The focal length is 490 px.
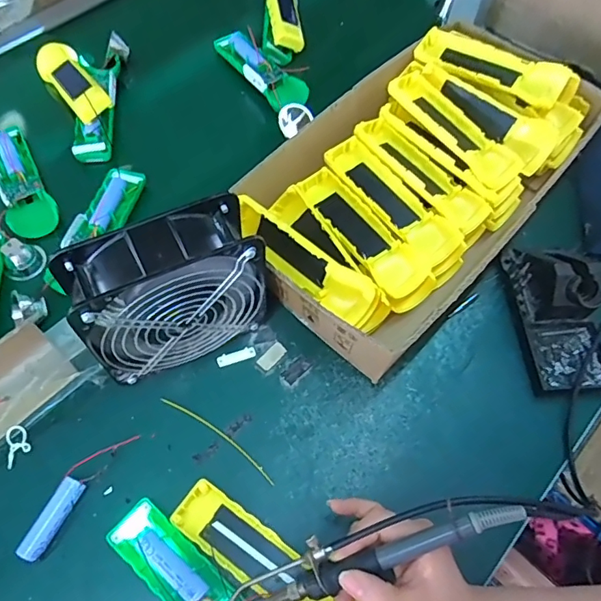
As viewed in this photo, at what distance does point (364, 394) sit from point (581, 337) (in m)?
0.231

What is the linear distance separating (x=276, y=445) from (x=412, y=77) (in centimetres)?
42.8

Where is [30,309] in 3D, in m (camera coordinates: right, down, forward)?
(-0.261, 0.010, 0.468)

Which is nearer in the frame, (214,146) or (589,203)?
(589,203)

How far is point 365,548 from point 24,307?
1.230 ft

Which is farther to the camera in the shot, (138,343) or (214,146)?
(214,146)

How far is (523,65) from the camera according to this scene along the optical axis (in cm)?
57.2

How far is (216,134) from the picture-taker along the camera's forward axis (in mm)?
1208

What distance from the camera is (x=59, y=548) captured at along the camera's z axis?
0.381m

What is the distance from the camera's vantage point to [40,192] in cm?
54.5

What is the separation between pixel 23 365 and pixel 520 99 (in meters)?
0.582

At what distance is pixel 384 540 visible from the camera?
32.2 centimetres

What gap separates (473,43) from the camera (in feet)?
1.967

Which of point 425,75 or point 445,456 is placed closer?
point 445,456

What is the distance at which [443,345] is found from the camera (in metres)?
0.497

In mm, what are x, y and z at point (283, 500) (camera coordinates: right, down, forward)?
(-14, 173, 413)

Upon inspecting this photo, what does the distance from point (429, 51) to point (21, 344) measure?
54.8cm

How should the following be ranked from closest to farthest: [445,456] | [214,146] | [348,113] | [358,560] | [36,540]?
[358,560] → [36,540] → [445,456] → [348,113] → [214,146]

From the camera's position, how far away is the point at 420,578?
1.020ft

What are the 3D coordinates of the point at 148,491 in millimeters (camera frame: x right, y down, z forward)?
(-131, 165, 410)

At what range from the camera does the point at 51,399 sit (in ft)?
1.454

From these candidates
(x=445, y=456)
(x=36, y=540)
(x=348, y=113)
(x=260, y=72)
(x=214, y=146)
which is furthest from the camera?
(x=214, y=146)

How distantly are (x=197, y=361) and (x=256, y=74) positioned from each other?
0.401m
